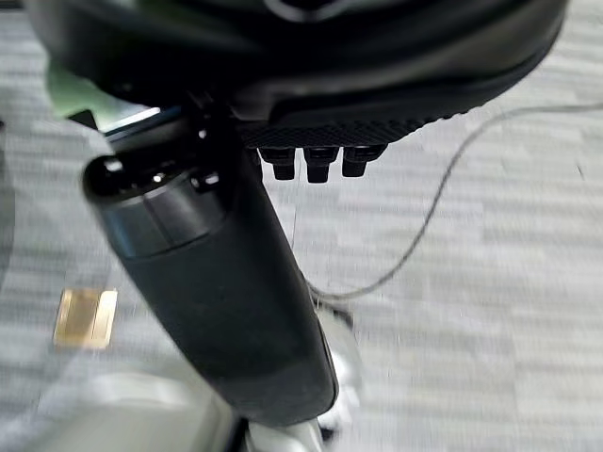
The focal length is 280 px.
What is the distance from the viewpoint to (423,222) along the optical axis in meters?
0.704

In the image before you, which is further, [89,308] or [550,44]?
[89,308]

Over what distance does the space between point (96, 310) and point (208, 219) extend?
78.7 centimetres

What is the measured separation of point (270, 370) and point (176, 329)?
1.23 inches

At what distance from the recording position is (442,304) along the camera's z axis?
25.84 inches

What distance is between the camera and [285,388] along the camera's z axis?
0.089 meters

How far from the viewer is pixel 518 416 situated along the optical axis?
1.956 feet

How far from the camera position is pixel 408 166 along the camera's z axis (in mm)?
742

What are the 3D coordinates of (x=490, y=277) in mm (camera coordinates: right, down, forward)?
(447, 99, 668)

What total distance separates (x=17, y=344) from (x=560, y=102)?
151.1 cm

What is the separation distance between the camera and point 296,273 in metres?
0.078

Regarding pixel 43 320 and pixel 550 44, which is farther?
pixel 43 320

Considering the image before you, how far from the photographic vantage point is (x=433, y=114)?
0.214ft

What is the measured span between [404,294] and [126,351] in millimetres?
649

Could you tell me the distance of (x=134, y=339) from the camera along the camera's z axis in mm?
649

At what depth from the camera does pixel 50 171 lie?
29.69 inches

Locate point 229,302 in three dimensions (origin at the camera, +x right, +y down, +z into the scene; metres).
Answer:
(-0.016, 0.015, 0.063)

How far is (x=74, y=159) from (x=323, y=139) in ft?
3.065

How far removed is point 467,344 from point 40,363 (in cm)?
96.4

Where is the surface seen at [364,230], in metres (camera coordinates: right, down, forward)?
(0.158, -0.013, 0.703)

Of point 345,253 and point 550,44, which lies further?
point 345,253
